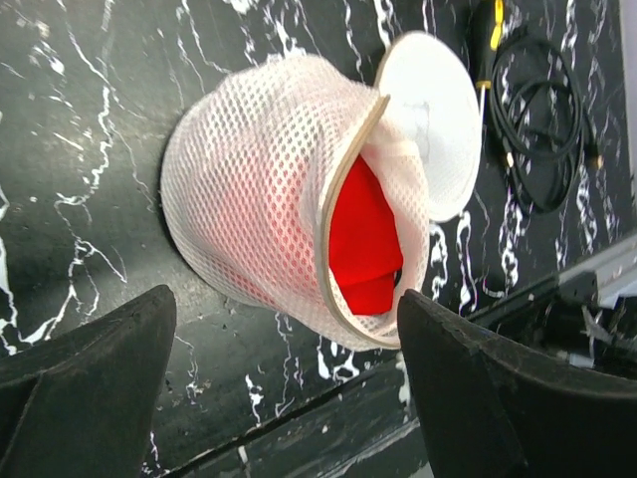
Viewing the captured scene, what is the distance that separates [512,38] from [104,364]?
51.0 cm

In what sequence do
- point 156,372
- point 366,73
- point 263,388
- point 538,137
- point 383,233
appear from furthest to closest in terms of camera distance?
1. point 538,137
2. point 366,73
3. point 263,388
4. point 383,233
5. point 156,372

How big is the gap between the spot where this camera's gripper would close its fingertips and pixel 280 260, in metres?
0.070

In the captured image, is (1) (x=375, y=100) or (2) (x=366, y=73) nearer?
(1) (x=375, y=100)

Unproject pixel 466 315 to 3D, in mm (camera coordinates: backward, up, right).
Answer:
(-457, -80, 153)

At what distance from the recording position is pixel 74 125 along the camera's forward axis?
0.256 metres

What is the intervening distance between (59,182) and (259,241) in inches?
5.43

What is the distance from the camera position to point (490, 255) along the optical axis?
0.470 metres

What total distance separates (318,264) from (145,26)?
0.670 feet

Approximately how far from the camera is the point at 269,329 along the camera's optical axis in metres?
0.337

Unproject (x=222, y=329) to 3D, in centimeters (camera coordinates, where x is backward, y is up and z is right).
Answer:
(-31.6, -6.7, -7.2)

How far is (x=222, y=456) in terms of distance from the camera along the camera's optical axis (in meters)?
0.325

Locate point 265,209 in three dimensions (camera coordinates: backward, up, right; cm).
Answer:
(-21.5, 1.5, -2.7)

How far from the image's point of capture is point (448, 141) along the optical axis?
415 mm

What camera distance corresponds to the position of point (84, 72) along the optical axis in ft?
0.846

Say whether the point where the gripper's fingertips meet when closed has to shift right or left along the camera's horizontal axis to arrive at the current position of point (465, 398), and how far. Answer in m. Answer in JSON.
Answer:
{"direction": "right", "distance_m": 0.043}

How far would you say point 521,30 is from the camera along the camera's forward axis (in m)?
0.467

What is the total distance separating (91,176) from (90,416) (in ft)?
0.718

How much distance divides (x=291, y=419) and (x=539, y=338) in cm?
32.0

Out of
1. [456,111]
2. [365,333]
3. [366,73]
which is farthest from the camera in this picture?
[456,111]

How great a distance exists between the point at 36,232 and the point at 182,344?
120mm

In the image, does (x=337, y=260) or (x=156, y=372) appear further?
(x=337, y=260)

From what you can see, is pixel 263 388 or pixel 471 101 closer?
pixel 263 388

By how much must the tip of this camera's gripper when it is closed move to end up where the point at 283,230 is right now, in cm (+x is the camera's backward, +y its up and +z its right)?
(-6.4, 2.3, -0.6)

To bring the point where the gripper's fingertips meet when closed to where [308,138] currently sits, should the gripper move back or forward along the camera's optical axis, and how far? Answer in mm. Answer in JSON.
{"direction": "forward", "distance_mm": 63}

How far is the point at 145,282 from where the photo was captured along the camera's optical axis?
0.284 meters

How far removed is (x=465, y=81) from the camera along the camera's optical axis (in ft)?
1.378
